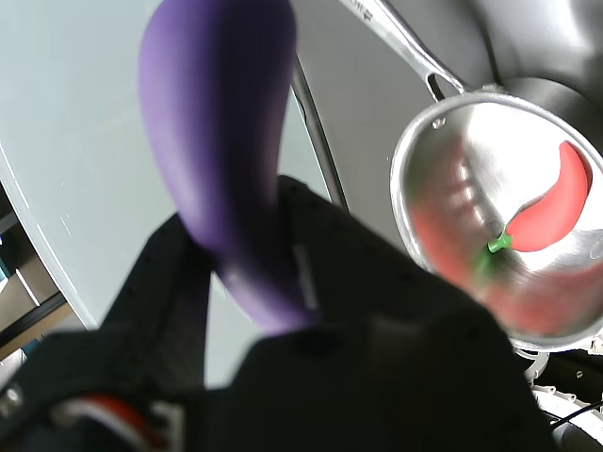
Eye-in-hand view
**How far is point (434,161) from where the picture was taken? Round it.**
about 34 cm

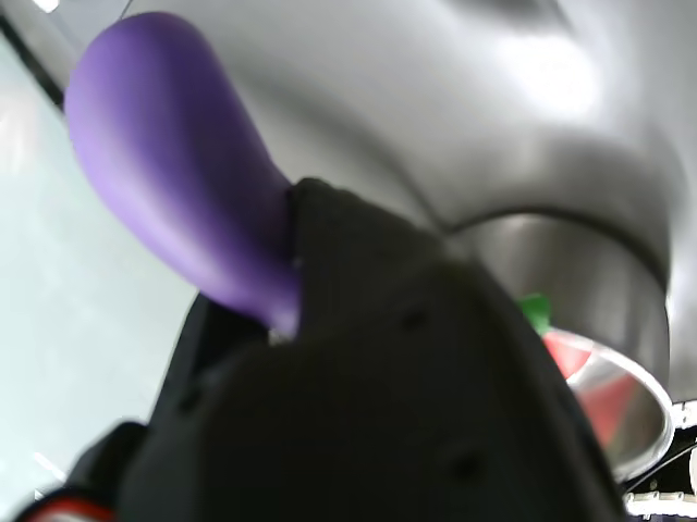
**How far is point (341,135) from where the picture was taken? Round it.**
about 30 cm

